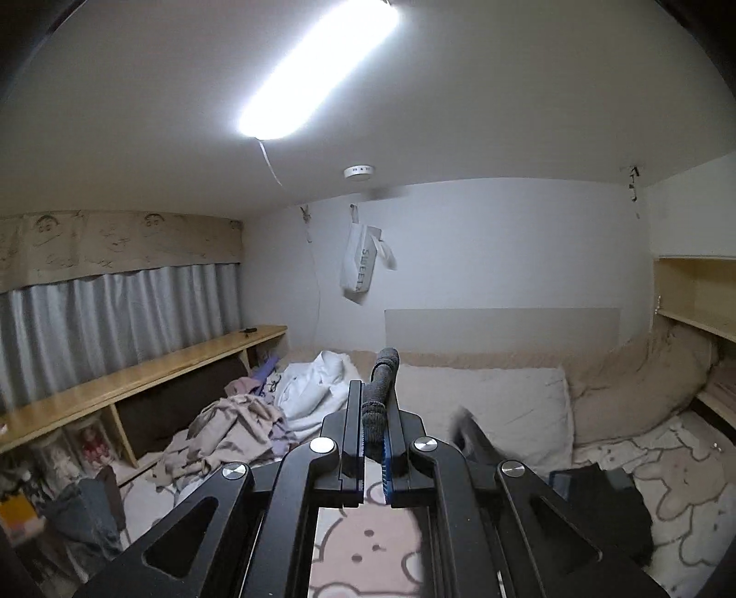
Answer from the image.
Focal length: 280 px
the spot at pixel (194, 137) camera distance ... 48.4 cm.
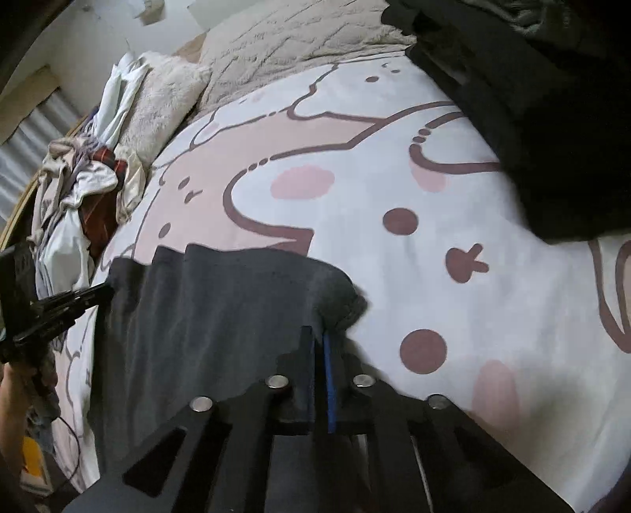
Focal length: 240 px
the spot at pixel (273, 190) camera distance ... 20.6 cm.
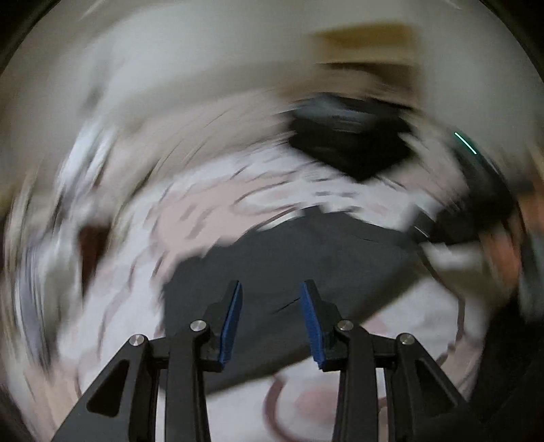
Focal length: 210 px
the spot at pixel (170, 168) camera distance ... 63.7 cm.
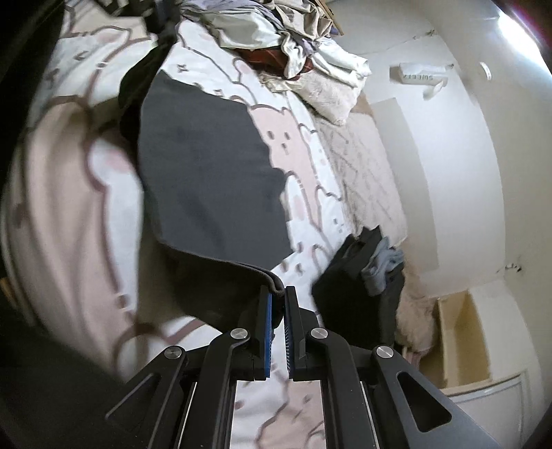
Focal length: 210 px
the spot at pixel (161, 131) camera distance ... 21.7 cm.
